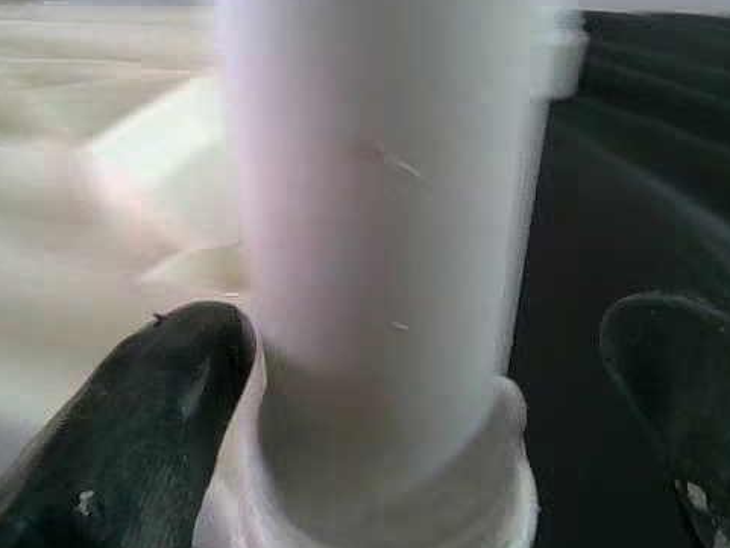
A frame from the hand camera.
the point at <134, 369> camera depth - 72 mm
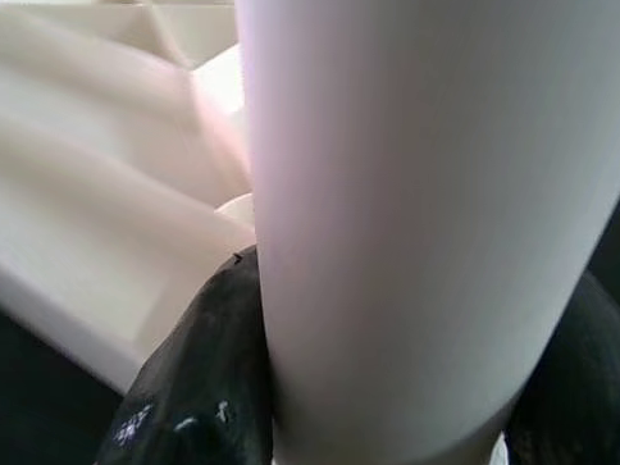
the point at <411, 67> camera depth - 46 mm
